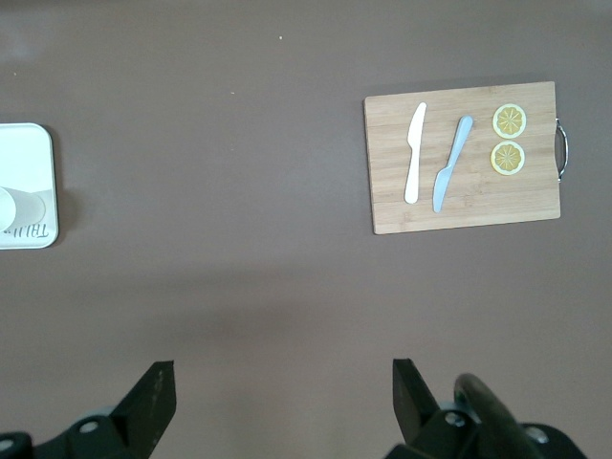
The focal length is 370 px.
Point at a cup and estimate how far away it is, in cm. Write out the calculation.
Pixel: (22, 209)
Edges: (22, 191), (22, 226)
Apparent span = 226 - 191 = 35 px
Real span ≈ 5.7 cm
Distance from the camera = focal length × real span / apparent span = 370 × 5.7 / 35 = 60.3 cm
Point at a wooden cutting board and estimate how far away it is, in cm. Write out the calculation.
Pixel: (483, 196)
Edges: (369, 165), (554, 150)
Apparent span = √((554 - 369)² + (165 - 150)²) = 186 px
Real span ≈ 33.3 cm
Distance from the camera = focal length × real span / apparent span = 370 × 33.3 / 186 = 66.2 cm
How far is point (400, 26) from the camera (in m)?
0.645
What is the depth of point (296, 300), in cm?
67.3
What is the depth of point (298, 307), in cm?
67.4
